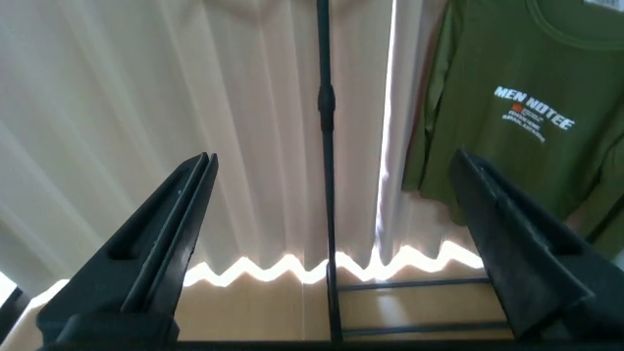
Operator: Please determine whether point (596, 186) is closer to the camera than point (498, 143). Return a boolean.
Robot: True
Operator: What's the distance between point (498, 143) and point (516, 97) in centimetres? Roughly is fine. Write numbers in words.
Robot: Eleven centimetres.
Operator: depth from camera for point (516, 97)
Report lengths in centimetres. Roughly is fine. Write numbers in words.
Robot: Sixty-three centimetres.
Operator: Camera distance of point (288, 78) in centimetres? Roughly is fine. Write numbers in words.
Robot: Seventy-six centimetres.
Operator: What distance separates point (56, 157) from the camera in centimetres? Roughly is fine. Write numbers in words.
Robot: Eighty-five centimetres.
